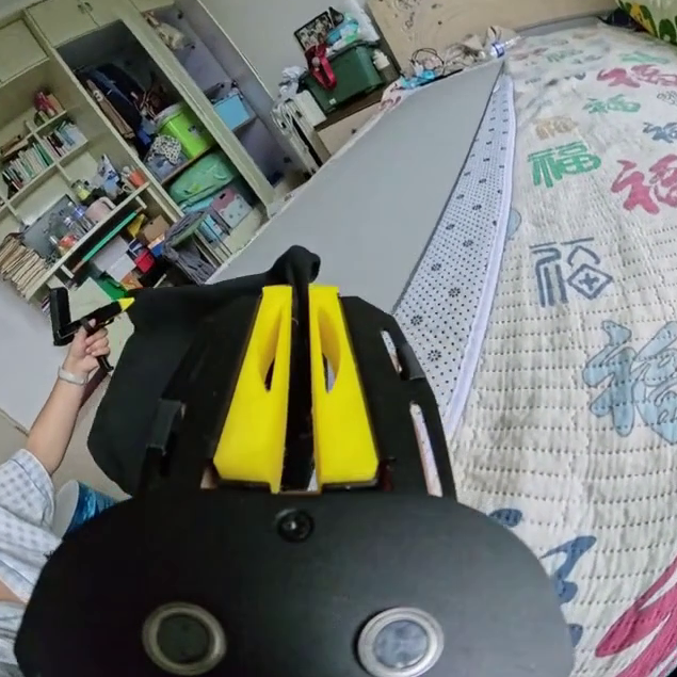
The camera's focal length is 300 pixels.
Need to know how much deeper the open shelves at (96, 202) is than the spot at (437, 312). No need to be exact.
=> 1.3 metres
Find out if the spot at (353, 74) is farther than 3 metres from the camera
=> no
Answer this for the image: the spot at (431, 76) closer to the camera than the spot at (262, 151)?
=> yes
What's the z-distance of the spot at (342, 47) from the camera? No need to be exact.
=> 1.3 metres
